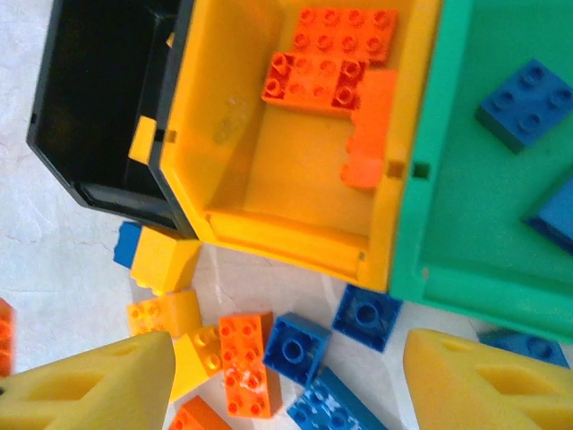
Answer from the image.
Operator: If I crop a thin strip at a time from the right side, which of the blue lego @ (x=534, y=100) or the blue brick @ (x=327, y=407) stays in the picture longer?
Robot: the blue brick
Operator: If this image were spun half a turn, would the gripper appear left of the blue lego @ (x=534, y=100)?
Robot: no
